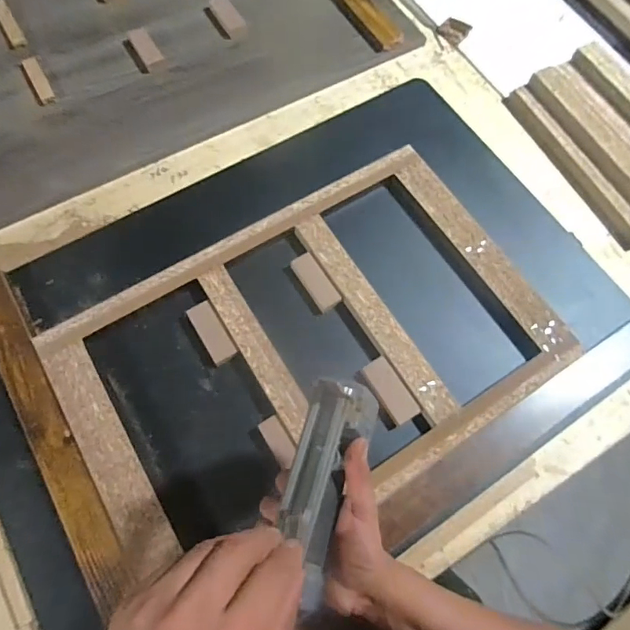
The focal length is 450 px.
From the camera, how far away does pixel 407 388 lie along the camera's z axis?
0.54 metres

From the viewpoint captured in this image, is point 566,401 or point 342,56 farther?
point 342,56

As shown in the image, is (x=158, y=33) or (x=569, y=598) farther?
(x=569, y=598)

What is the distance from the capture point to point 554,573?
3.950 ft

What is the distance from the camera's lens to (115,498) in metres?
0.48

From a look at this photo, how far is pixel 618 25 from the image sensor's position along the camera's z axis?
80.8 cm

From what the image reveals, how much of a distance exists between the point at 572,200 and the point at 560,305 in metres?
0.19

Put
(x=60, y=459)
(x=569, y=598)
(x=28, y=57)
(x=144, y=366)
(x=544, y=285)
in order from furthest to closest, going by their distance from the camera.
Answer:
1. (x=569, y=598)
2. (x=28, y=57)
3. (x=544, y=285)
4. (x=144, y=366)
5. (x=60, y=459)

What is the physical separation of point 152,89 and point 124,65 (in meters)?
0.06

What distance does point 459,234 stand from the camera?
61.4 centimetres

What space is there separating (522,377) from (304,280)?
29.4 centimetres

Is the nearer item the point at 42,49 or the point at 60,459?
the point at 60,459

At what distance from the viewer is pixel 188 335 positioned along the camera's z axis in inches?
22.48

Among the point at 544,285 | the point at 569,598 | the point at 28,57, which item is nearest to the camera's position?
the point at 544,285

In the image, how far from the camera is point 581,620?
1168 millimetres

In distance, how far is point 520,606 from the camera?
1.22 metres

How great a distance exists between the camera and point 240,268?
60.2 centimetres

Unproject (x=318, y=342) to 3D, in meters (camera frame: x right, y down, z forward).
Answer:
(0.004, 0.034, 0.574)

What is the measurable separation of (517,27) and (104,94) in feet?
2.37

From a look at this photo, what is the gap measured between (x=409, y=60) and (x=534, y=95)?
214 millimetres

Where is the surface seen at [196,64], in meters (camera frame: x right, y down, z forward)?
(-0.194, -0.411, 0.745)

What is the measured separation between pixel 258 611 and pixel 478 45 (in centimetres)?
90.3

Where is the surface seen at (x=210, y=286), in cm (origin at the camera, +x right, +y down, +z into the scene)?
(-13.3, -3.6, 57.6)
